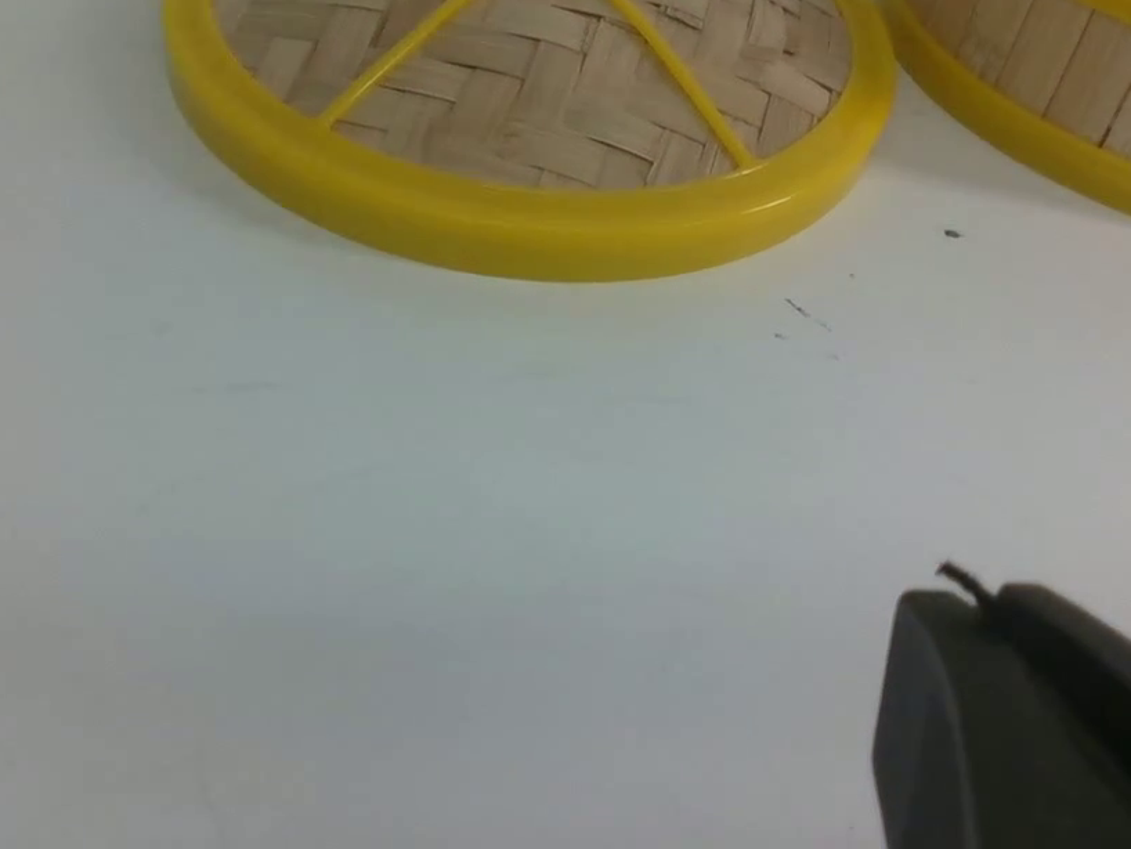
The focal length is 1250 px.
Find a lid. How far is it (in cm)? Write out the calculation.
Position in the image: (533, 68)
Opposite edges: (170, 67), (896, 67)
Span in the image = 896 − 170 = 726 px
Physical span ≈ 20.3 cm
Depth = focal length × physical span / span in the image = 1250 × 20.3 / 726 = 35.0 cm
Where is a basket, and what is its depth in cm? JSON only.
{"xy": [1130, 83], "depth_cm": 33.5}
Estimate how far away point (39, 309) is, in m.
0.281
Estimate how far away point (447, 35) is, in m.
0.327
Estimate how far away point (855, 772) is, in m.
0.220
